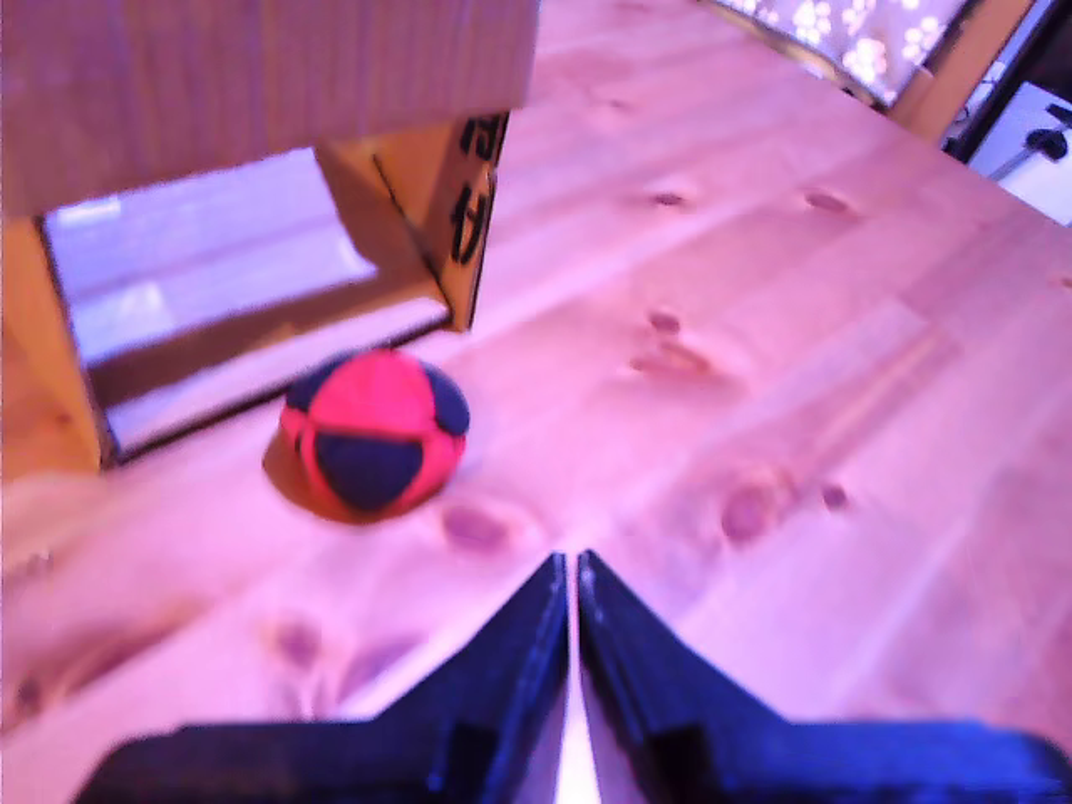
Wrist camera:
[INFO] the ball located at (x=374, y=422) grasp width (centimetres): 5.9
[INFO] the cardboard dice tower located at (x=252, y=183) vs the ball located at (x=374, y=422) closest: ball
